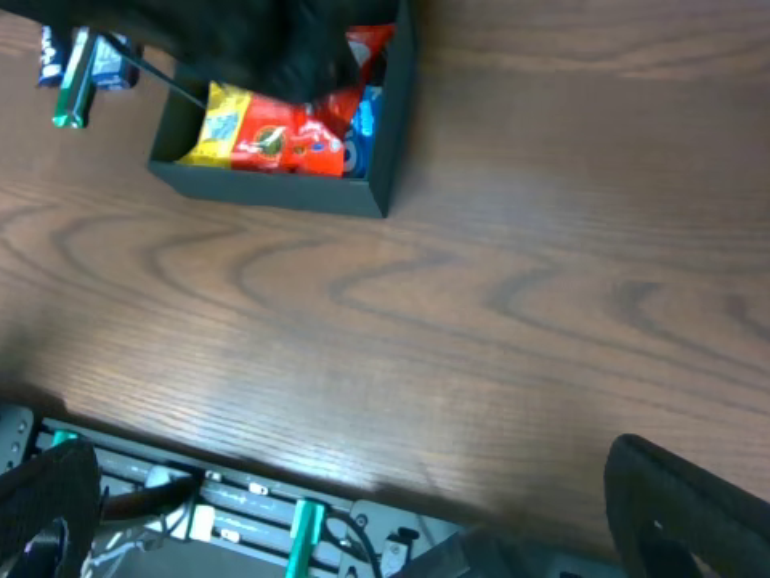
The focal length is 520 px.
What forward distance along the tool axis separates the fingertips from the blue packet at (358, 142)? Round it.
around 38 cm
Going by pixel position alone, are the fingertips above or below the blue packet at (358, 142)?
below
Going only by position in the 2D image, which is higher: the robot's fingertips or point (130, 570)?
the robot's fingertips
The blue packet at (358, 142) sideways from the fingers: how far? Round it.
right by 1 cm
